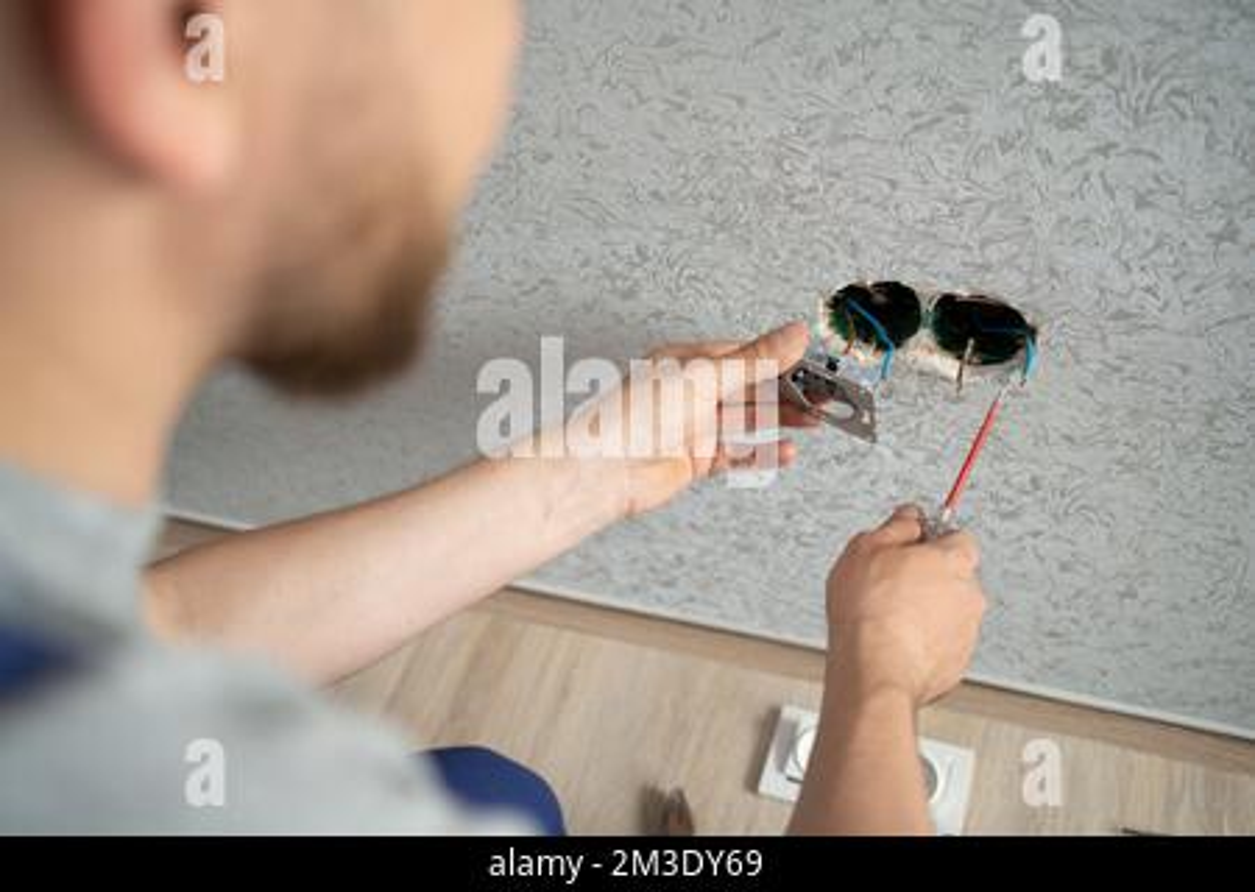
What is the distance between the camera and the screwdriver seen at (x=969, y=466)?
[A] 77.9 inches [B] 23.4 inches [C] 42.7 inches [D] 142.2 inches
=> C
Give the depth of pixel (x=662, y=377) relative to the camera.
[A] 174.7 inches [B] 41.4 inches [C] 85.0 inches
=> B
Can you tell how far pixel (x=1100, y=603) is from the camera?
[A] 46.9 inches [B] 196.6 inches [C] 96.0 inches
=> A
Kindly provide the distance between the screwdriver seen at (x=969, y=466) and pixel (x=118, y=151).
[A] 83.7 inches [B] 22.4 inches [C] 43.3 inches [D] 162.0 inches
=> B
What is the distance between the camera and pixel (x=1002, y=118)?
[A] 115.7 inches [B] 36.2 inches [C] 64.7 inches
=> B
